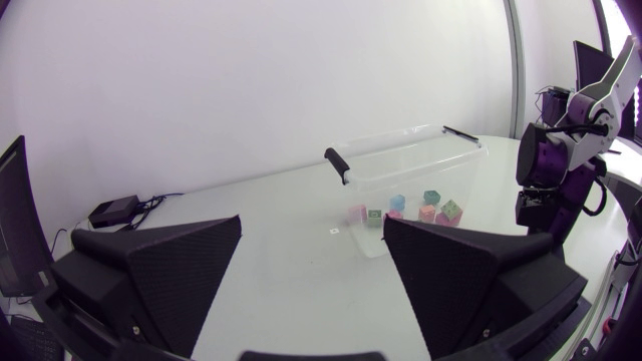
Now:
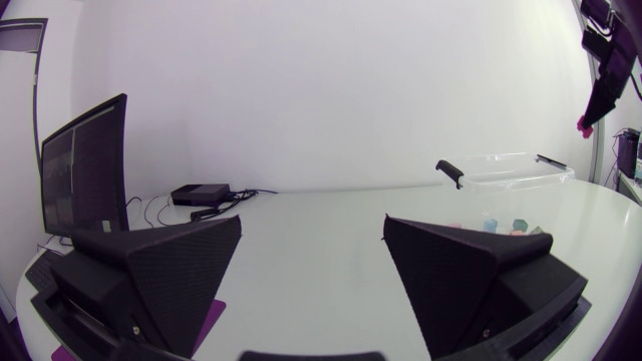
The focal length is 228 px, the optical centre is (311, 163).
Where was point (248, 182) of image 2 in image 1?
[154, 188]
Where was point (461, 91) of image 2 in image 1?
[358, 62]
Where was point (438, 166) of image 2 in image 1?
[326, 155]
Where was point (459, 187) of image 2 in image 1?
[345, 182]
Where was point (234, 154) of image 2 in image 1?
[135, 163]
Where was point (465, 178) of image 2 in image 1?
[352, 174]
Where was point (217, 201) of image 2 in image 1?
[129, 216]
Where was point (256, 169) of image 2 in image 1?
[158, 174]
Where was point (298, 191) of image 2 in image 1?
[202, 188]
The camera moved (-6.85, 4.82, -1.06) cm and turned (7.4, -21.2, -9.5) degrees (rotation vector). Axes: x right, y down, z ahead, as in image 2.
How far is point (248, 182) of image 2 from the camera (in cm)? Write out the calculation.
Match in image 1: (154, 188)
Lens distortion: too large to triangulate
Depth by eye ≈ 89.6 cm
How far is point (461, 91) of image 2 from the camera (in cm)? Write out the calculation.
Match in image 1: (358, 62)
Lens distortion: too large to triangulate
Depth by eye ≈ 66.0 cm
